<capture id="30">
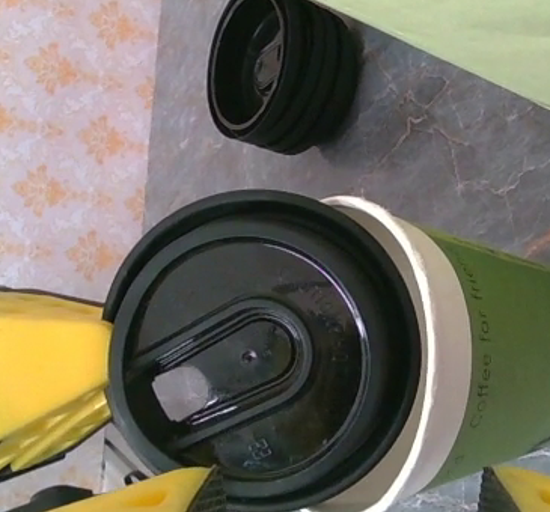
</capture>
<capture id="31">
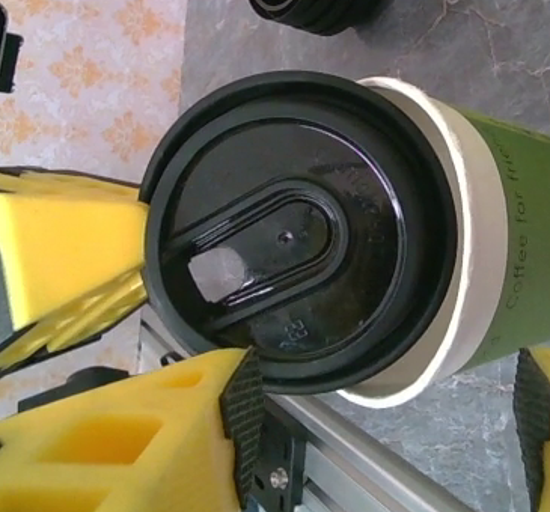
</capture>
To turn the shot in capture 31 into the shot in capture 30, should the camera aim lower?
no
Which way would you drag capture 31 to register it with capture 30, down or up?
down
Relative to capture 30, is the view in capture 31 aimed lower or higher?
lower
